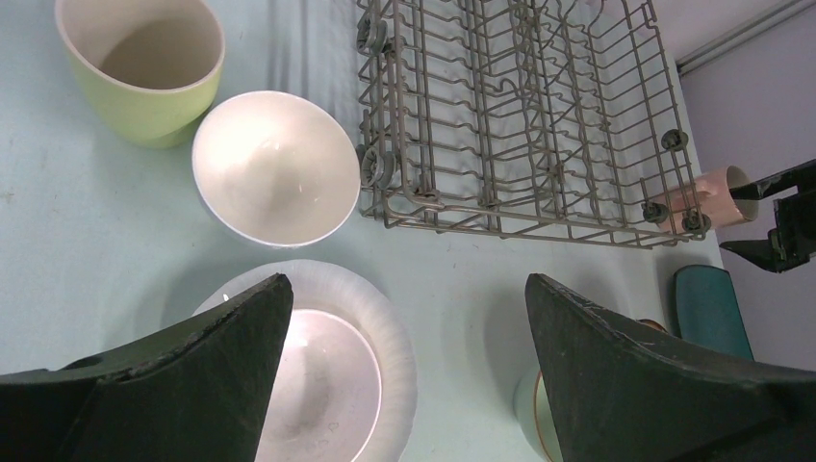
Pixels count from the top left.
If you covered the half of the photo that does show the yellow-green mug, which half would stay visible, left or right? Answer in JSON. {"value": "right"}
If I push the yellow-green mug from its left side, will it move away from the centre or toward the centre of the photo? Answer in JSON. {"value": "toward the centre"}
